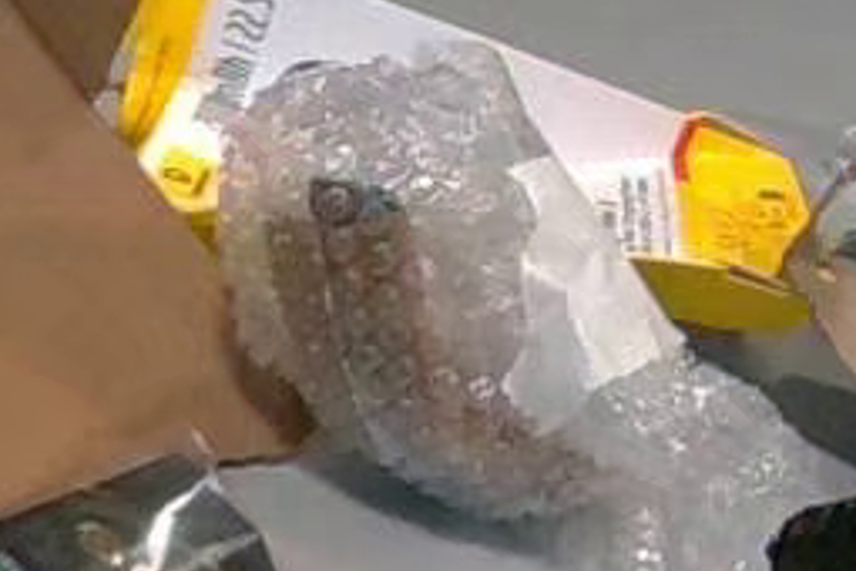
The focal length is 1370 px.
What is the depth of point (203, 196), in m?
0.323
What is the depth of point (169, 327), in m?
0.289
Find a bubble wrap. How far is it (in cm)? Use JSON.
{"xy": [451, 310], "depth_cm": 23.4}
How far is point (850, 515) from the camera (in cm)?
9.0
